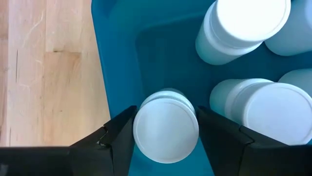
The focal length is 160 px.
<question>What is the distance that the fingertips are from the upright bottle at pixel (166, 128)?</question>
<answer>27 mm</answer>
